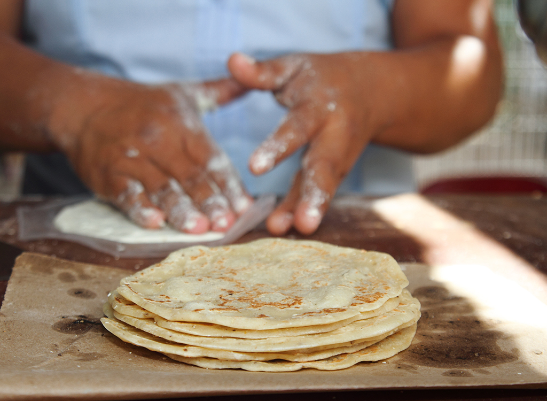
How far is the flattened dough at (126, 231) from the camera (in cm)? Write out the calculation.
Edge pixels: (59, 211), (219, 239)
Real size ≈ 14.3 cm
Apparent size = √((219 − 59)² + (239 − 211)²) = 162 px
Focal length ≈ 1300 px
Distance from the camera = focal length × real size ÷ apparent size = 1300 × 14.3 ÷ 162 = 114.8 cm
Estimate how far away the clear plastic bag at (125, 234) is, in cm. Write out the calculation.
Edge pixels: (17, 226), (260, 223)
Real size ≈ 21.2 cm
Apparent size = √((260 − 17)² + (226 − 223)²) = 243 px
Distance from the camera = focal length × real size ÷ apparent size = 1300 × 21.2 ÷ 243 = 113.4 cm
